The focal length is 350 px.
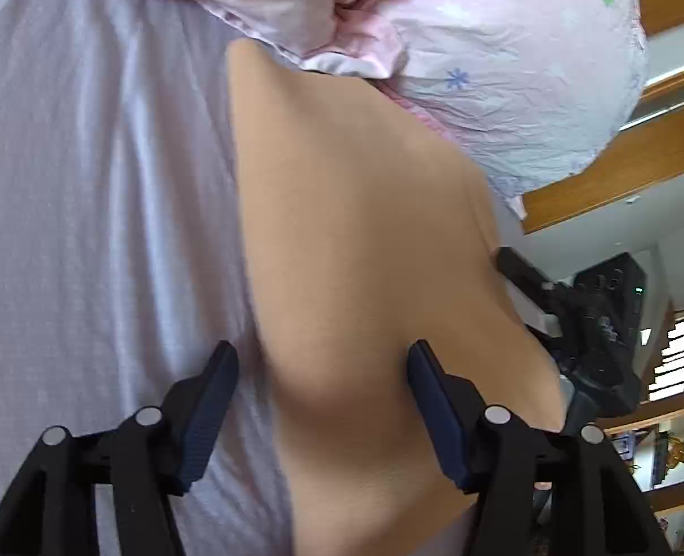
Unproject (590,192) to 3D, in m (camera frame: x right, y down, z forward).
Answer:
(1.260, -0.410, 1.380)

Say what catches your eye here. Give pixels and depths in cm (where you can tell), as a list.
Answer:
- lilac bed sheet (44, 211): 7.9 cm
- tan-yellow small garment (359, 257)

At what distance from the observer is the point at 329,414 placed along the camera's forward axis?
0.117 metres

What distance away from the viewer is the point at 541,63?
238 mm

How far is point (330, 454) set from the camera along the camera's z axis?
0.114m

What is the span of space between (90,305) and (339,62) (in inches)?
9.23

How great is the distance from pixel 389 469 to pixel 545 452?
0.208 feet

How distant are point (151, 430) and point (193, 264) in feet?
0.213

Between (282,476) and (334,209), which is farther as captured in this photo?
(334,209)

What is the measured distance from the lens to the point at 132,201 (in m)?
0.105

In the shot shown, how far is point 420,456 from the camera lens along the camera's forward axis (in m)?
0.123

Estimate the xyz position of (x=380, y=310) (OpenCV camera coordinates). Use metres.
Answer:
(0.015, 0.013, 0.139)

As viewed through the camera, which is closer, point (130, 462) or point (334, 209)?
point (130, 462)

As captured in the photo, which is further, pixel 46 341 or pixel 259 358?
pixel 259 358

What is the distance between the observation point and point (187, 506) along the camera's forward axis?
8.8 centimetres

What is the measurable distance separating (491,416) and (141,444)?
3.43 inches

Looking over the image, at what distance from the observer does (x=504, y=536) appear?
4.6 centimetres

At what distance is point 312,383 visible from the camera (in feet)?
0.392
